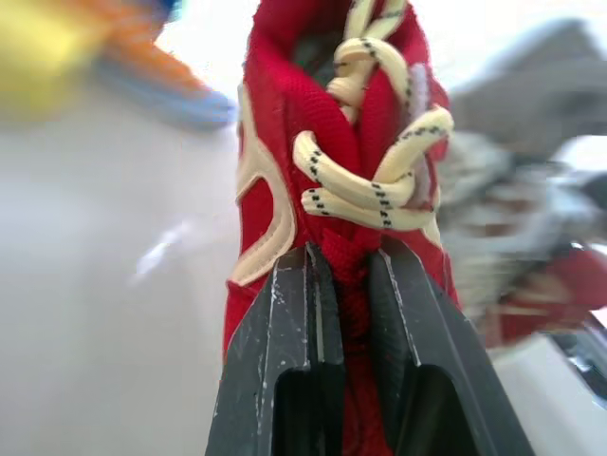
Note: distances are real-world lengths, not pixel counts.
Q: What's the length of the vector from the spot at (413, 258) to the spot at (379, 31)?
A: The distance is about 5.2 cm.
Q: What's the length of the vector from the spot at (411, 68) to the spot at (336, 248)?
A: The distance is about 4.1 cm.
Q: What's the length of the vector from the spot at (421, 124) to the spot at (306, 256)?
A: The distance is about 3.4 cm.
Q: What's the distance from my viewpoint to the spot at (413, 214)?
A: Close to 7.7 cm.
Q: Tell me the distance from the viewpoint to the spot at (379, 31).
A: Roughly 8.5 cm from the viewpoint.
Q: Range to the spot at (421, 124)?
A: It's 7.2 cm away.
Q: Estimate the distance between the camera and the spot at (306, 256).
A: 7.7 cm from the camera.
Q: depth from camera for the spot at (411, 68)
A: 8.0 cm from the camera.
